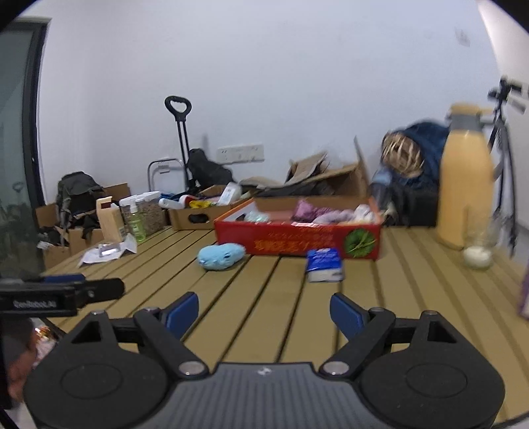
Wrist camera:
Which direction, left or right from the camera's perspective, does the blue toy at (217, 256) travel if someone pushes it directly toward the blue tissue pack at (324, 262)?

Right.

Trimming a strip off just one side edge, which side, left or right, would you crop to cut out the blue tissue pack at (324, 262) but keep the blue toy at (217, 256)?

Right.

